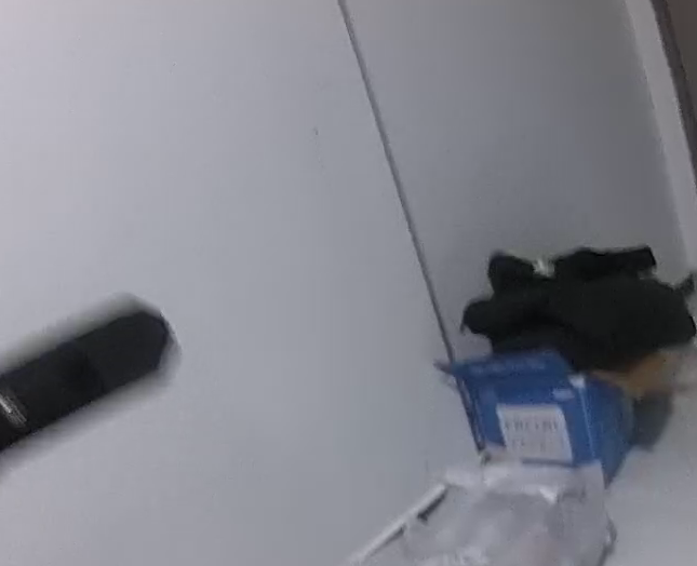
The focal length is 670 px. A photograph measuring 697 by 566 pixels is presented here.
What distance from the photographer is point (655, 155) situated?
211.6cm

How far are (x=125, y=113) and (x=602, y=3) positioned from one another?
1661 millimetres

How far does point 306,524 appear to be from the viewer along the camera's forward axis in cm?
107.6

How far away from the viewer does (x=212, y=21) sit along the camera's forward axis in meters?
1.070

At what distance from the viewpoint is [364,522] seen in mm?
1154

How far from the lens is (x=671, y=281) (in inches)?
83.40

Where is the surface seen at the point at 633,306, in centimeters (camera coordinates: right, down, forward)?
(54.0, 2.7, 119.4)

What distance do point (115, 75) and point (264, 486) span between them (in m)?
0.702

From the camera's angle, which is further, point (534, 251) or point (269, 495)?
point (534, 251)

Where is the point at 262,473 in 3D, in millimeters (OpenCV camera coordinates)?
(-144, 301, 1039)

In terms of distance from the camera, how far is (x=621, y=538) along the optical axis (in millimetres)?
1041

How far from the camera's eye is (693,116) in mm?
2103

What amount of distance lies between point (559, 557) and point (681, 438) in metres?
0.568

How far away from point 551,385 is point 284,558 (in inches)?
22.90

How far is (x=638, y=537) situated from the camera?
1.026 metres

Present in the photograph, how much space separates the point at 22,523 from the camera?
0.790 m

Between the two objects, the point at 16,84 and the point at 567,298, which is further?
the point at 567,298

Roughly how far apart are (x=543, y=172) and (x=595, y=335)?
635 millimetres

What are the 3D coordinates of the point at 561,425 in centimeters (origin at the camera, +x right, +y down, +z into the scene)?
(41.0, 26.8, 121.3)

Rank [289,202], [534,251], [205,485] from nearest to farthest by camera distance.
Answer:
[205,485]
[289,202]
[534,251]

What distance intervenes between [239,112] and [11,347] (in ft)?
1.694

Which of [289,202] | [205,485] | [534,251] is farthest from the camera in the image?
[534,251]

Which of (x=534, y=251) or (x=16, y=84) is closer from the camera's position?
(x=16, y=84)
